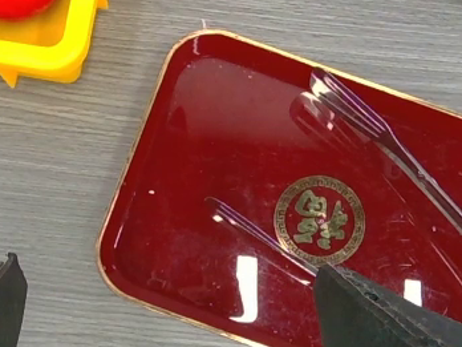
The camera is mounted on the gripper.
Input: Tell me the along-axis distance from the gripper's tips to the red tray located at (226, 134).
a: 94 mm
b: 161 mm
Output: b
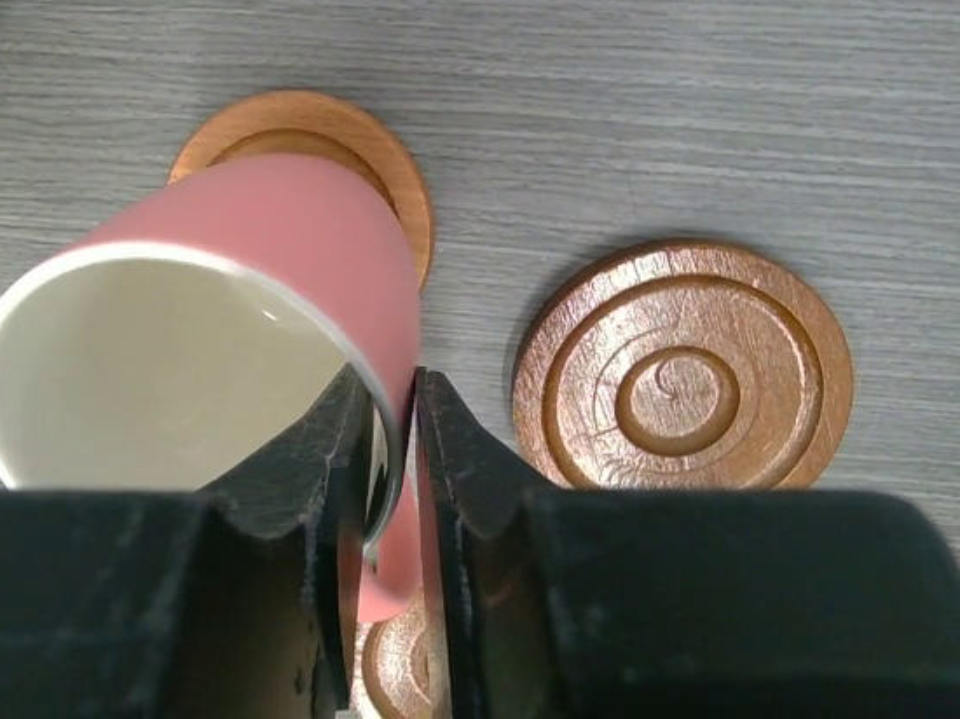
Input: Tell me the along-axis distance from the gripper's tips to the pink mug located at (205, 313).
a: 11 mm
b: 34 mm
c: 16 mm
d: 23 mm
Output: b
